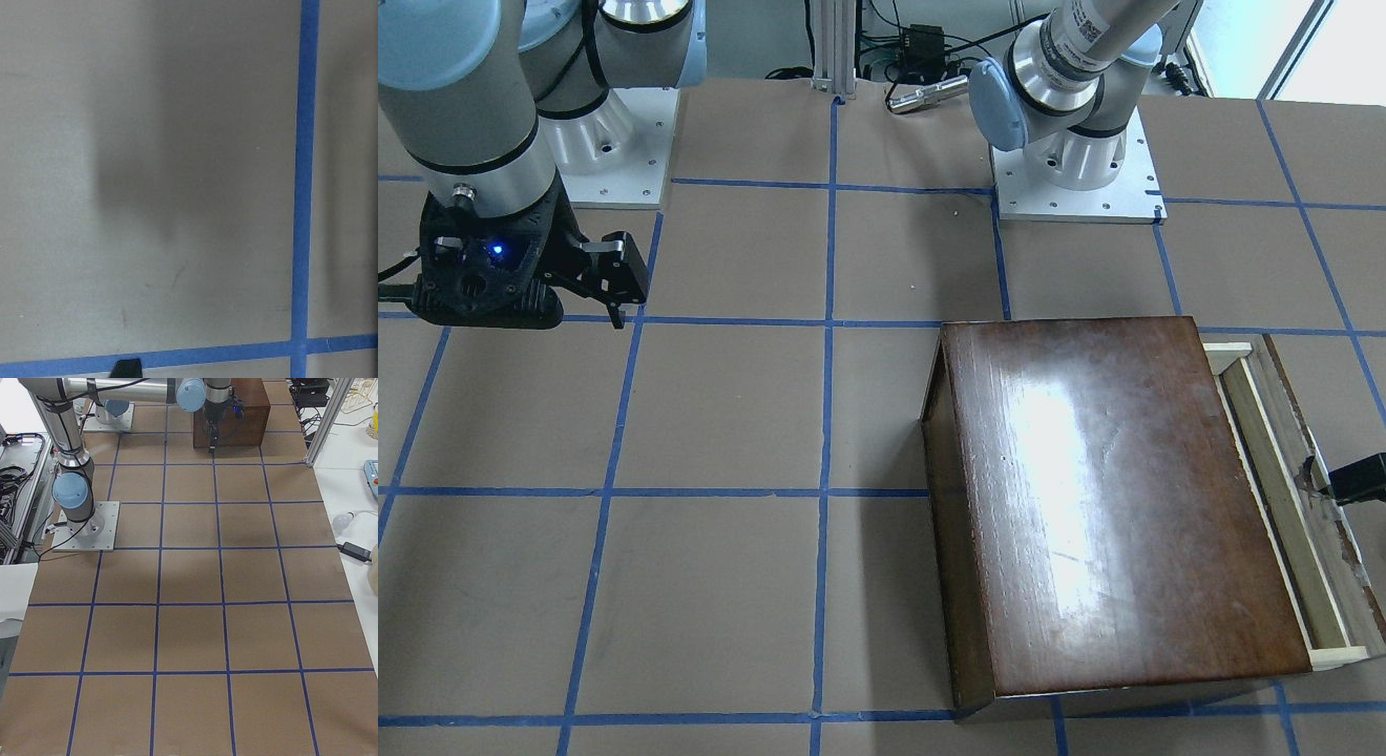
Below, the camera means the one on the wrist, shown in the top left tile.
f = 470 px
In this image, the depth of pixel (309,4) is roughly 0.241 meters.
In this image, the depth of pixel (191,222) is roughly 0.257 meters.
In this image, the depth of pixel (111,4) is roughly 0.234 meters.
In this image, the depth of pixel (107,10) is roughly 0.235 meters.
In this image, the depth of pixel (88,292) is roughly 0.260 meters.
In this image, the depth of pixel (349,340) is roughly 0.278 meters.
